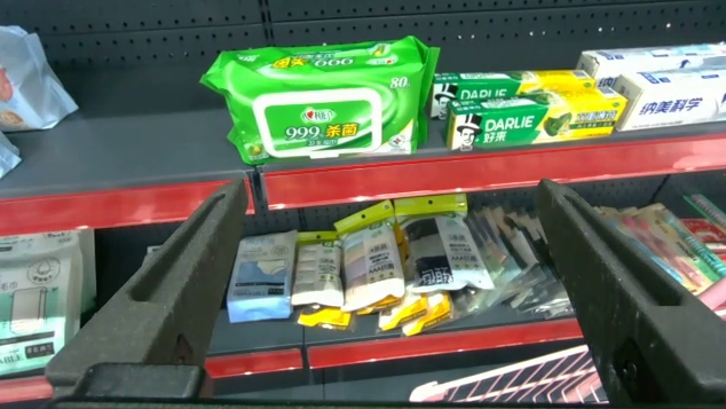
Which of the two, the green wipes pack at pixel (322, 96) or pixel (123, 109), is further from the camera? pixel (123, 109)
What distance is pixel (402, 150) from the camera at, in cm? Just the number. 41.1
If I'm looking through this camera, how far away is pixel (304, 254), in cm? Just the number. 81.9
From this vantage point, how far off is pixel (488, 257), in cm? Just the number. 95.7
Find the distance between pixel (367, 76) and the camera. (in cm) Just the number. 34.3
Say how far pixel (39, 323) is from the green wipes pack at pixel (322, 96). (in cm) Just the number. 70.3
